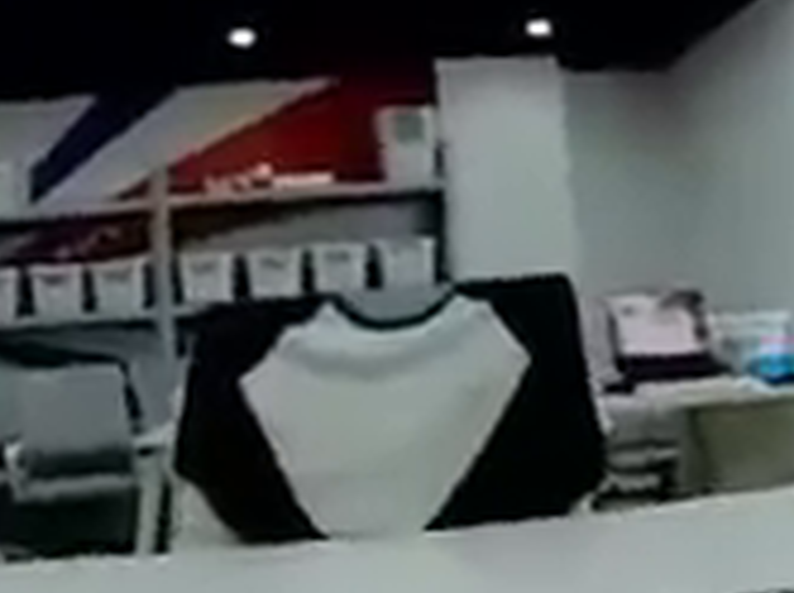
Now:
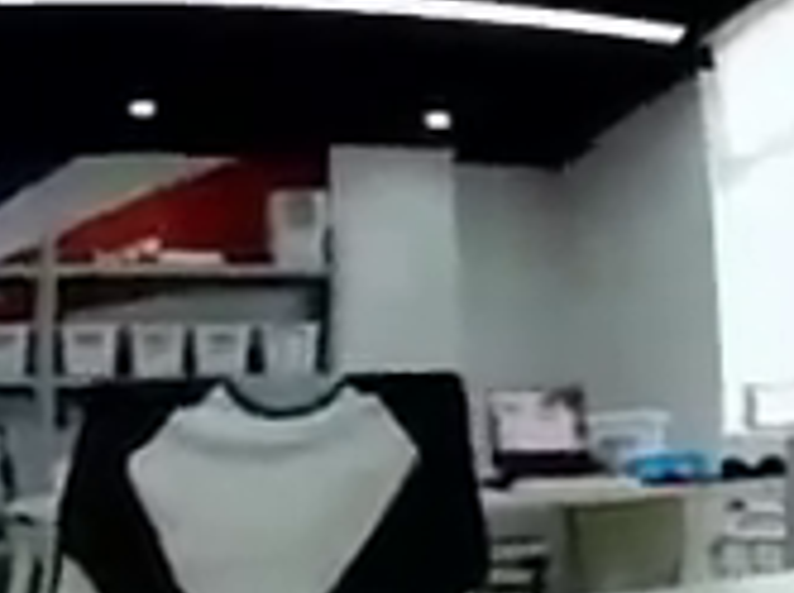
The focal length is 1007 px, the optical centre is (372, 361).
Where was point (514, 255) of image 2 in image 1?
[625, 159]
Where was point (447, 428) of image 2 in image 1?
[558, 331]
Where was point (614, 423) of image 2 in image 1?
[735, 324]
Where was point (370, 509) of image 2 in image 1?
[484, 418]
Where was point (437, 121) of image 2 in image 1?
[539, 30]
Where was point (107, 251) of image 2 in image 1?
[218, 179]
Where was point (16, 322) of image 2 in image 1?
[133, 256]
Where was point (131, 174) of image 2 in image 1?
[237, 102]
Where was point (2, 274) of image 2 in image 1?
[116, 210]
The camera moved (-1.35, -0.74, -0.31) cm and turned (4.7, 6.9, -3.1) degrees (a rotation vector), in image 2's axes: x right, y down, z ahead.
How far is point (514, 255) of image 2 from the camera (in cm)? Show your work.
In image 1: (625, 159)
Lens distortion: too large to triangulate
Estimated depth ~ 536.9 cm
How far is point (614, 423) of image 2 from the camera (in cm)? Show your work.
In image 1: (735, 324)
Lens distortion: too large to triangulate
Estimated depth ~ 356.4 cm
